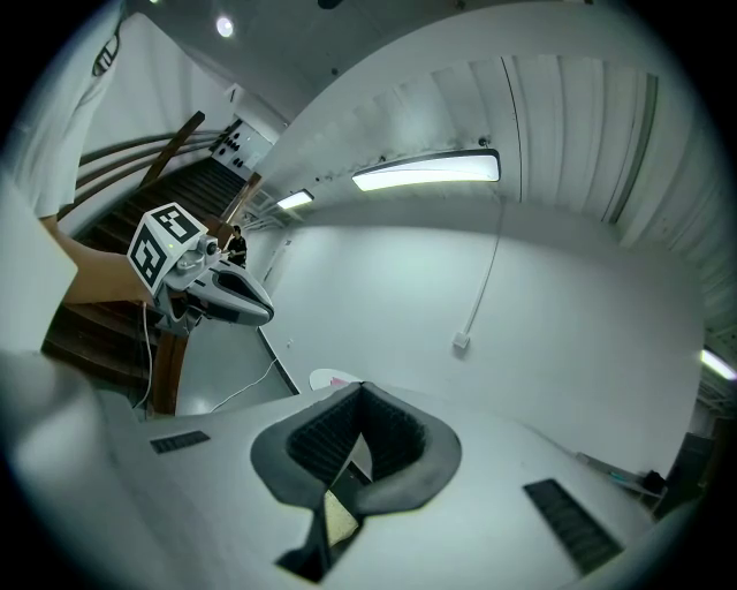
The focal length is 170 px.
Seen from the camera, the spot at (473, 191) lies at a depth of 1.25 m.
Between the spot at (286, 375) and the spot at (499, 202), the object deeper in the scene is the spot at (286, 375).
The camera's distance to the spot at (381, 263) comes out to 1.63 m.
